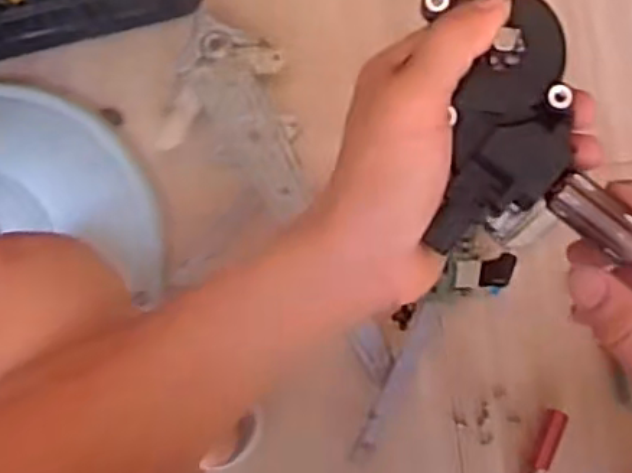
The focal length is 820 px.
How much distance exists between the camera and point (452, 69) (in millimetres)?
321

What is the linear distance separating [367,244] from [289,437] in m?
0.53

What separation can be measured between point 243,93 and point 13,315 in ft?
1.67

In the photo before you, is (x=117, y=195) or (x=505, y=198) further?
(x=117, y=195)

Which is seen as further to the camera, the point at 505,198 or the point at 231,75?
the point at 231,75

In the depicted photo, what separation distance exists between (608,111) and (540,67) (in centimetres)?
58.6

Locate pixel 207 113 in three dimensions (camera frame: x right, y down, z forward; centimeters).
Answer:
(-11.5, -13.2, 88.7)

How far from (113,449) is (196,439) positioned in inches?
1.33

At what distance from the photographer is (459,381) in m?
0.85

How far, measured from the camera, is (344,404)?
836mm

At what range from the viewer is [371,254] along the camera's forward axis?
1.098 ft

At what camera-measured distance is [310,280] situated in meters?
0.34

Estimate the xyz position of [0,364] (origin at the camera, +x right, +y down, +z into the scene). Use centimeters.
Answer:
(-14.8, 6.0, 40.8)

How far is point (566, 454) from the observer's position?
0.82m

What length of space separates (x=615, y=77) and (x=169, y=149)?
491 mm

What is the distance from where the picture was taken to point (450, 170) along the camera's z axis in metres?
0.33

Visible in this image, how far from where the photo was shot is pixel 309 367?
832 millimetres

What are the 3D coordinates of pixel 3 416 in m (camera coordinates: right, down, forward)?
(-0.125, 0.072, 0.351)

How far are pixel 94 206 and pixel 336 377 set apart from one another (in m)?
0.31

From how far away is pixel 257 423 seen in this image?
0.82 metres

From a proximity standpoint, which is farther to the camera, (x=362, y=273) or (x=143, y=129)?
(x=143, y=129)
